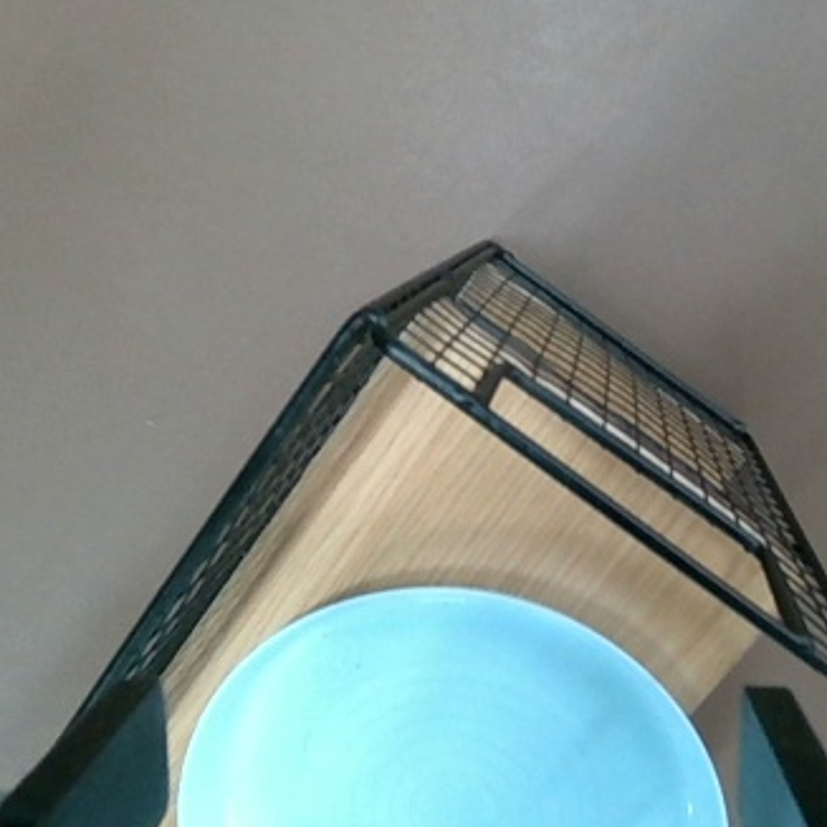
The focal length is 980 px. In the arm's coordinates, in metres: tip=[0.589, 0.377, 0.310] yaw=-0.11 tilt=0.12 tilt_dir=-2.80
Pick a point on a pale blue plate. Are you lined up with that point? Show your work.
Pale blue plate: pixel (433, 770)
Spot straight below the gripper: (539, 460)
Gap right in the picture ≈ -0.039 m
Gap up in the picture ≈ -0.114 m
Picture right, in the arm's axes = (cos(yaw), sin(yaw)) = (cos(-0.11), sin(-0.11)) = (0.994, -0.110)
Picture up, in the arm's axes = (-sin(yaw), cos(yaw)) = (0.110, 0.994)
Move = gap right × picture right + gap up × picture up = -0.039 × (0.994, -0.110) + (-0.114) × (0.110, 0.994) = (-0.051, -0.109) m
New position = tip + move = (0.589, 0.377) + (-0.051, -0.109) = (0.538, 0.268) m
Length of the move = √((-0.051)² + (-0.109)²) = 0.120 m
Lined up (within 0.02 m)? 0.120 ≥ 0.02, so no
